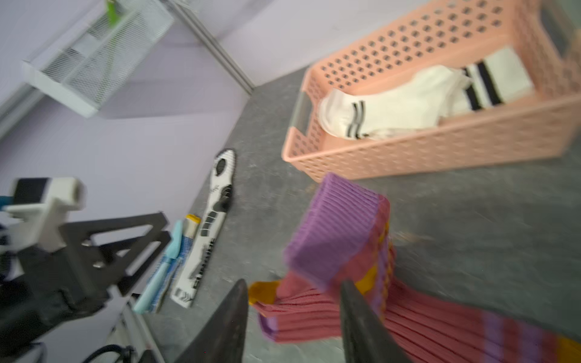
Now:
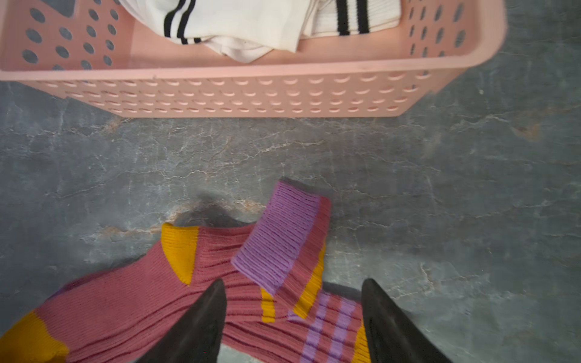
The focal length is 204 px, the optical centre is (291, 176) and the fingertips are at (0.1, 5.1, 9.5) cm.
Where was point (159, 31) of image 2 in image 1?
[343, 135]
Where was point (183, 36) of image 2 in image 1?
[358, 134]
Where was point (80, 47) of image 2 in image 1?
[307, 148]
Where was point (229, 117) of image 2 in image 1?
[384, 175]
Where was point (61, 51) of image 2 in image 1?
[302, 150]
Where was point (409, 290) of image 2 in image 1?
out of view
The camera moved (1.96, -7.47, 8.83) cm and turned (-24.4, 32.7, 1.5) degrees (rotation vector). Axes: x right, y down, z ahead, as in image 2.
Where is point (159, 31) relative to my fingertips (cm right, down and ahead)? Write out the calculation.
Match in image 1: (343, 135)
Lens distortion: small
Without the rotation = (343, 135) rotated by (24.4, -32.7, -1.5) degrees = (217, 24)
Disparity in x = 217 - 159 = 58 px
Pixels from centre = 217 - 291 = -74 px
Depth = (focal length * move right - pixels from centre * move ahead) / disparity = (204 * 1.96 - (-74) * 8.83) / 58 = (399.84 - (-653.42)) / 58 = 1053.26 / 58 = 18.2 cm
Right of the camera ~ -11.9 cm
Down from the camera ~ -12.1 cm
Offset = (right, down, depth) - fingertips = (-11.9, -12.1, 18.2) - (0.1, 5.1, 9.5) = (-12.0, -17.2, 8.7) cm
If I closed now, would that point be between the fingertips? no
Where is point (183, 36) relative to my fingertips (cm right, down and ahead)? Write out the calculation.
Match in image 1: (358, 134)
Lens distortion: small
Without the rotation = (358, 134) rotated by (24.4, -32.7, -1.5) degrees = (235, 27)
Disparity in x = 235 - 183 = 52 px
Pixels from centre = 235 - 291 = -56 px
Depth = (focal length * move right - pixels from centre * move ahead) / disparity = (204 * 1.96 - (-56) * 8.83) / 52 = (399.84 - (-494.48)) / 52 = 894.32 / 52 = 17.2 cm
Right of the camera ~ -9.2 cm
Down from the camera ~ -11.0 cm
Offset = (right, down, depth) - fingertips = (-9.2, -11.0, 17.2) - (0.1, 5.1, 9.5) = (-9.3, -16.1, 7.7) cm
If I closed now, would that point be between the fingertips? no
